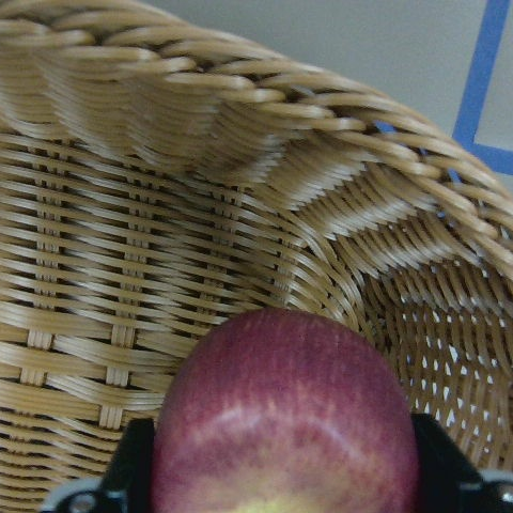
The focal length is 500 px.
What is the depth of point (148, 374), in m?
0.206
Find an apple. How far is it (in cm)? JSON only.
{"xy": [285, 416], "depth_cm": 11.5}
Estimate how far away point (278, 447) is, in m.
0.113
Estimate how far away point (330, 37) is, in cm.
20.2
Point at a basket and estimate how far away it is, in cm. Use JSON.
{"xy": [126, 176], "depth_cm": 19.0}
